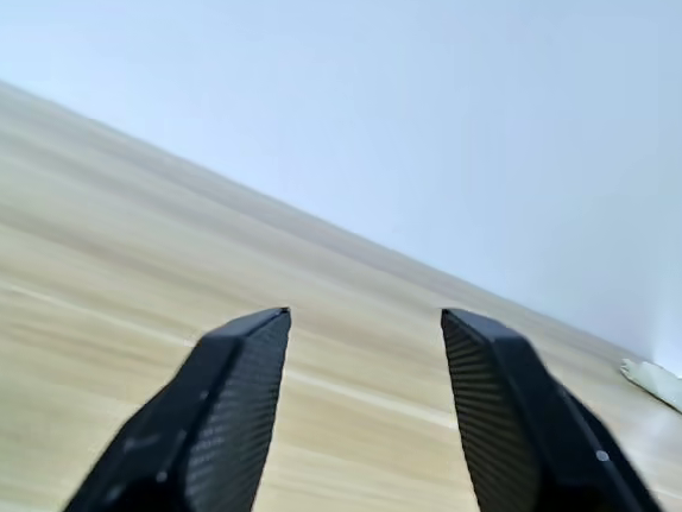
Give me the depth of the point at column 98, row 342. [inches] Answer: 7.9 in.
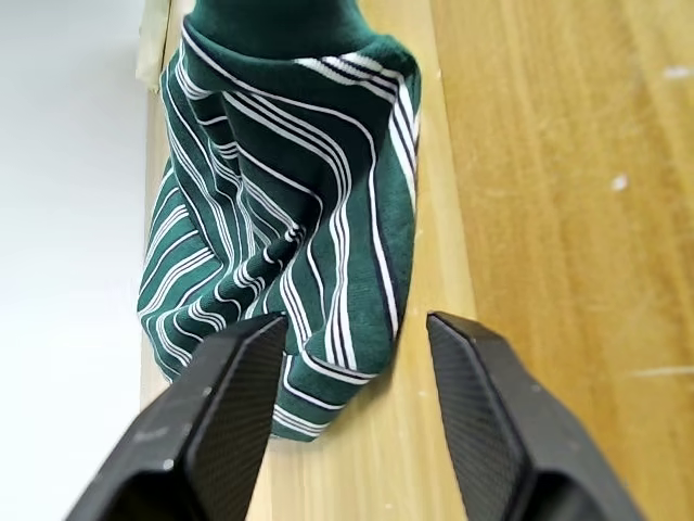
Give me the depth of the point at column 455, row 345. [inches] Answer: 3.0 in.
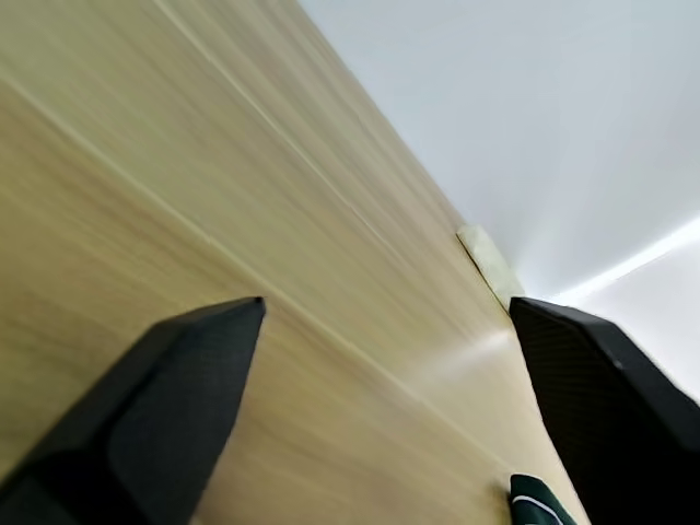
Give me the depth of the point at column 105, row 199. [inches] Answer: 4.0 in.
